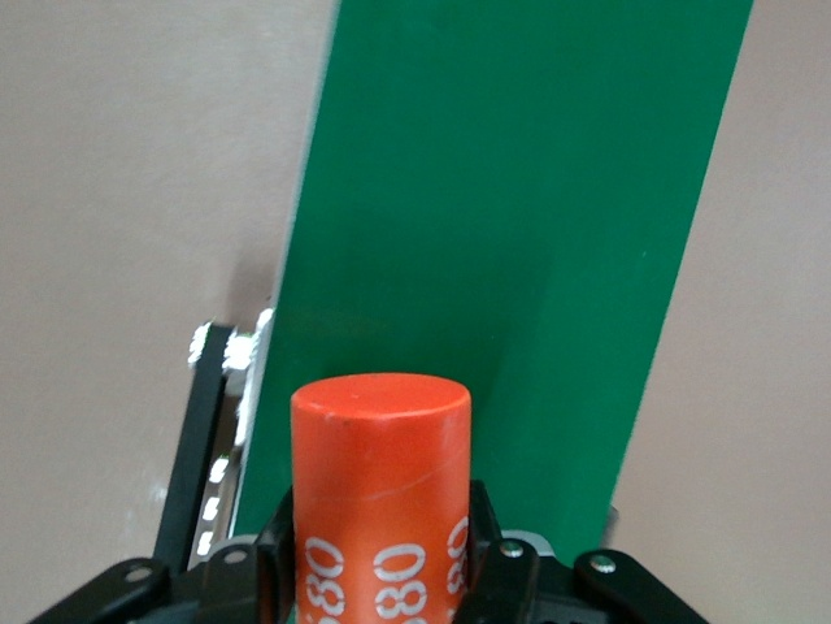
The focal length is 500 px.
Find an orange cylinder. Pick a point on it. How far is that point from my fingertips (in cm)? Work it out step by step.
Where the fingertips would meet: pixel (387, 508), depth ~ 16.4 cm
Orange cylinder: pixel (382, 438), depth ~ 10.8 cm
Ahead = object depth - fingertip depth = 10.8 - 16.4 = -5.6 cm
Right of the fingertips ~ 0.2 cm
Down from the fingertips ~ -3.6 cm
Straight-line distance = sqrt(ahead**2 + right**2 + down**2) = sqrt((-5.6)**2 + 0.2**2 + (-3.6)**2) = 6.7 cm
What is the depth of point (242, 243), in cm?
23.1
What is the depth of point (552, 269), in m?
0.19
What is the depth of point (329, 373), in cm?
17.7
